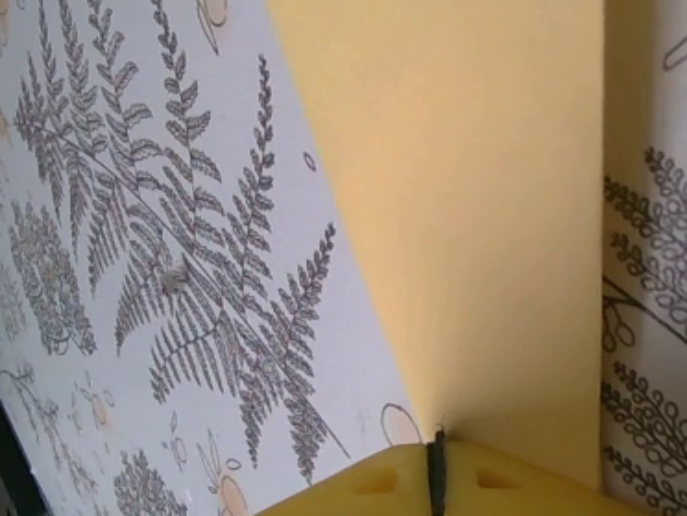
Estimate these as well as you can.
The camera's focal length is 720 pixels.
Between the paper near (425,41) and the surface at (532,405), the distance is 41mm.
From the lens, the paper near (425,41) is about 76mm away.
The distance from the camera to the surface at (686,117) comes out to 59mm.
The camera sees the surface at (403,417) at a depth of 103mm.
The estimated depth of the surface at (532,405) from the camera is 78mm.
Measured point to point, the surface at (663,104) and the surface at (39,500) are 327mm apart.
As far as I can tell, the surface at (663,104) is 61mm from the camera.
